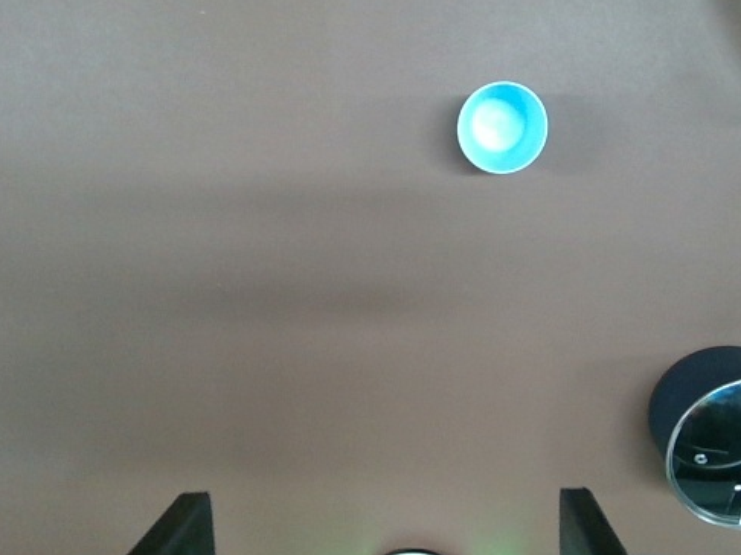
Prompt: Tell me if the blue cup seen at column 503, row 124 would slide into a 4 inches opening without touching the sides. (Y/N)
Response: Y

Prompt: What distance separates the blue cup seen at column 503, row 124 from the camera?
Response: 21.9 inches

